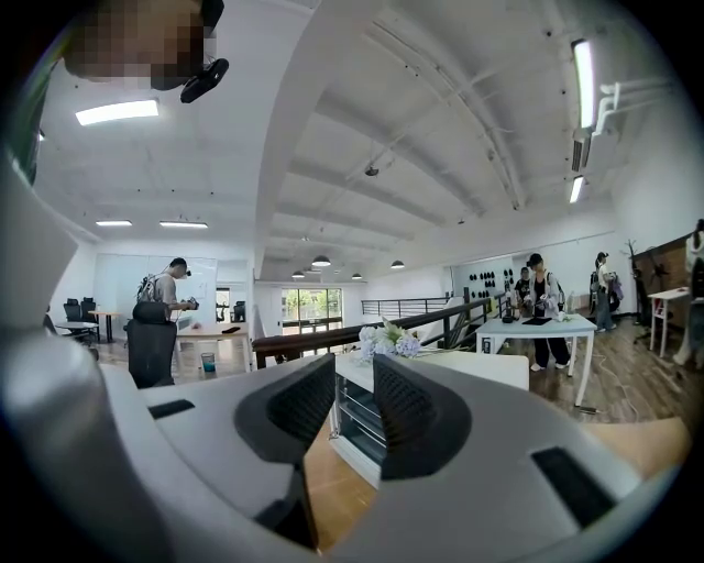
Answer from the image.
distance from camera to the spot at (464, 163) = 2.56 m.
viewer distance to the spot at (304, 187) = 3.57 m.
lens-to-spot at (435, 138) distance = 2.11 m.
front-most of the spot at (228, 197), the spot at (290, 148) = The spot at (290, 148).
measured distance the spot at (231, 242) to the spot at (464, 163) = 7.25 m.
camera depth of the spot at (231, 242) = 5.31 m.
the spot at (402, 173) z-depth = 3.17 m.
